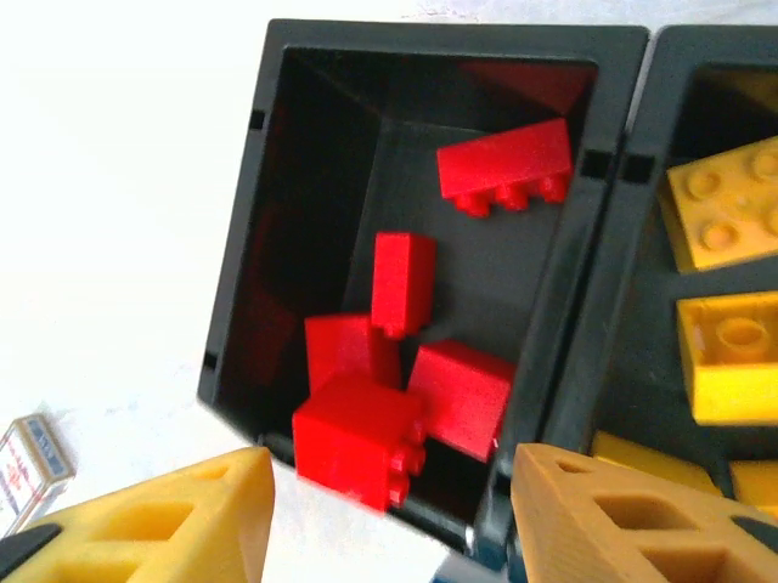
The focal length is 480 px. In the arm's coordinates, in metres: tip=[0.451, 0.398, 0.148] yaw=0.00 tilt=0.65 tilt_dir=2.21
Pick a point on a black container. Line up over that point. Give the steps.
Black container: at (303, 157)
Where the gripper would land: (493, 397)
Offset right in the image ≈ -0.064 m
Offset up in the image ≈ 0.092 m
Image right, in the arm's axes = (cos(yaw), sin(yaw)) = (cos(0.00), sin(0.00)) = (1.000, 0.000)
Image up, in the arm's axes = (-sin(yaw), cos(yaw)) = (0.000, 1.000)
Move = offset right × image right + offset up × image up = -0.064 × (1.000, 0.000) + 0.092 × (0.000, 1.000) = (-0.064, 0.092) m
Target = tip + move = (0.451, 0.398) + (-0.064, 0.092) = (0.387, 0.490) m
Length of the move = √((-0.064)² + 0.092²) = 0.112 m
Lined up before the move (within 0.02 m)? 0.112 ≥ 0.02, so no
